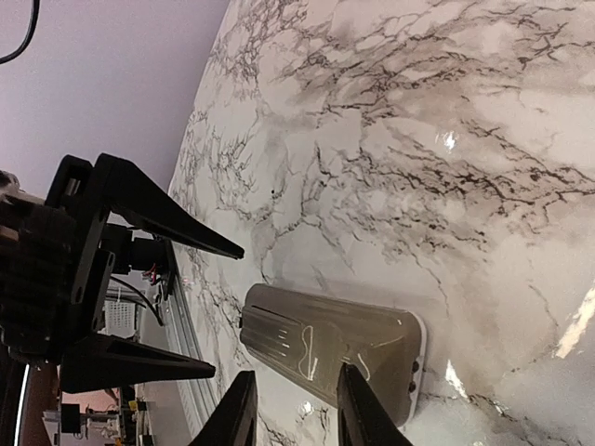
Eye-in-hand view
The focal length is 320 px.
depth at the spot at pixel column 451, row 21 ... 11 cm
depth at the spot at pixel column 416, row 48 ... 13 cm
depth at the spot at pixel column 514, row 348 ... 8 cm
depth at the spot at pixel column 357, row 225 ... 15 cm
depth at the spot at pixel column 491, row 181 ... 10 cm
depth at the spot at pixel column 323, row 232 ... 18 cm
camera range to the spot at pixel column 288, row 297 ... 16 cm
